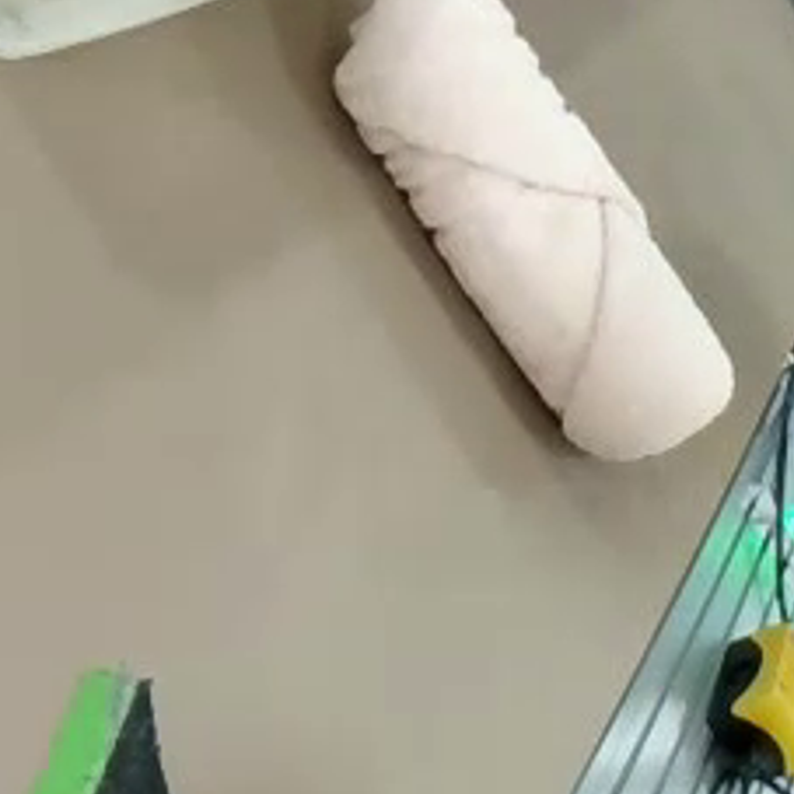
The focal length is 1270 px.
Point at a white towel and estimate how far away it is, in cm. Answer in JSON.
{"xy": [540, 232], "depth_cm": 48.7}
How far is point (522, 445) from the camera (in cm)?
51.5
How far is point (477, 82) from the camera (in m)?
0.476
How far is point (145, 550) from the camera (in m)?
0.348
